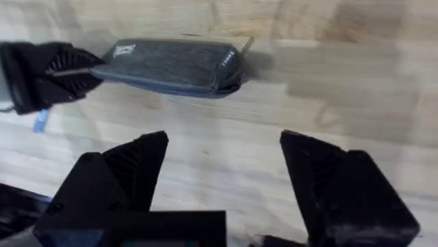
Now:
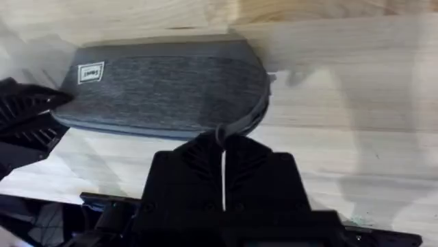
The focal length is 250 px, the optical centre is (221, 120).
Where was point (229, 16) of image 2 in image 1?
[221, 31]
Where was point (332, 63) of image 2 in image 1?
[284, 71]
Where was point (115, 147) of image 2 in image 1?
[116, 131]
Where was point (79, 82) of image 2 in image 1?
[114, 55]
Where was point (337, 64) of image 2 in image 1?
[288, 72]
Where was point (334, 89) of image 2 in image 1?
[286, 92]
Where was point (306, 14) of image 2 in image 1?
[268, 34]
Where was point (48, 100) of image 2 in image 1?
[91, 60]
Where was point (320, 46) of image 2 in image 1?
[276, 58]
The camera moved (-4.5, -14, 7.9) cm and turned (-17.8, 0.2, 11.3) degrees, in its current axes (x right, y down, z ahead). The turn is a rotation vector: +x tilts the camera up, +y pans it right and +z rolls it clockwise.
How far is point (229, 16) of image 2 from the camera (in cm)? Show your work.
In image 1: (221, 31)
Lens distortion: small
Without the rotation = (221, 31) rotated by (17.8, -0.2, -11.3) degrees = (191, -68)
Shift in y = -68 - 16 = -84 px
Pixels from centre = -68 - 120 = -188 px
Depth = (focal length · move down - pixels from centre · move ahead) / shift = (250 · (-14) - (-188) · 7.9) / (-84) = (-3500 - (-1485.2)) / (-84) = -2014.8 / (-84) = 24.0 cm
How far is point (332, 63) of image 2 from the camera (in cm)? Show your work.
In image 1: (284, 71)
Lens distortion: small
Without the rotation = (284, 71) rotated by (17.8, -0.2, -11.3) degrees = (271, -31)
Shift in y = -31 - 63 = -94 px
Pixels from centre = -31 - 120 = -151 px
Depth = (focal length · move down - pixels from centre · move ahead) / shift = (250 · (-14) - (-151) · 7.9) / (-94) = (-3500 - (-1192.9)) / (-94) = -2307.1 / (-94) = 24.5 cm
